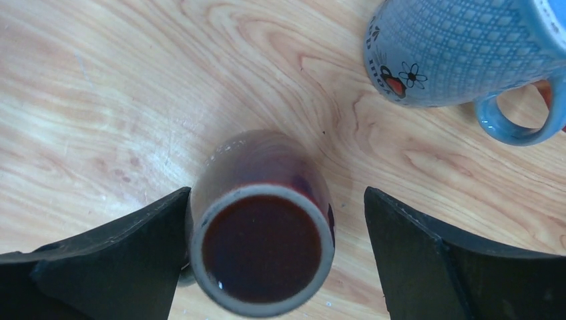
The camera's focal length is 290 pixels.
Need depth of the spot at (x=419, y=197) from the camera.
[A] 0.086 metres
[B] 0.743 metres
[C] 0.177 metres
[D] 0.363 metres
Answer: [C] 0.177 metres
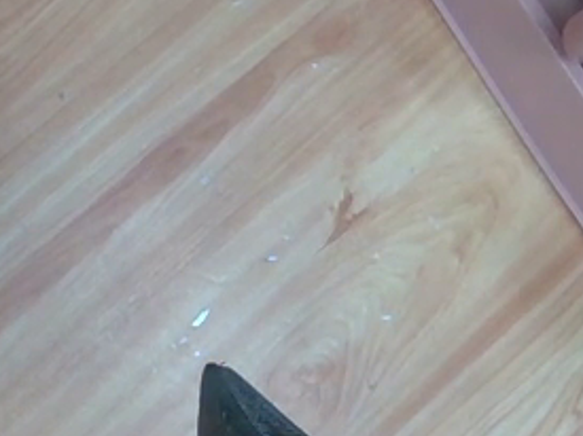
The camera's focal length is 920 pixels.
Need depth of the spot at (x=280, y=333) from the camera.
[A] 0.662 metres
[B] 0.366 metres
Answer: [B] 0.366 metres
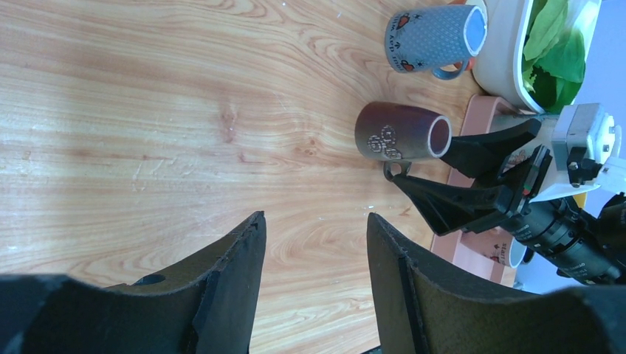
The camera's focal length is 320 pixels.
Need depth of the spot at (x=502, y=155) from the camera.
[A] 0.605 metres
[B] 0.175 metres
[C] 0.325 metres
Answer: [C] 0.325 metres
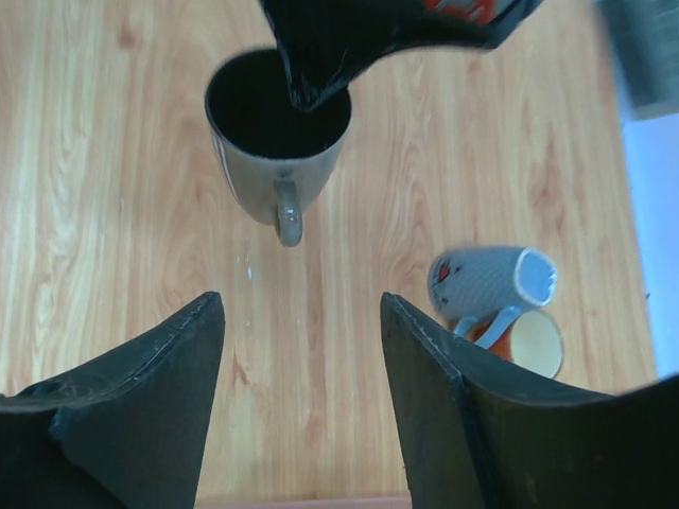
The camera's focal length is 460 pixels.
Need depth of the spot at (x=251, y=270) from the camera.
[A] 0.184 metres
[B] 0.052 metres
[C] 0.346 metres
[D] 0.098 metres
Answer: [C] 0.346 metres
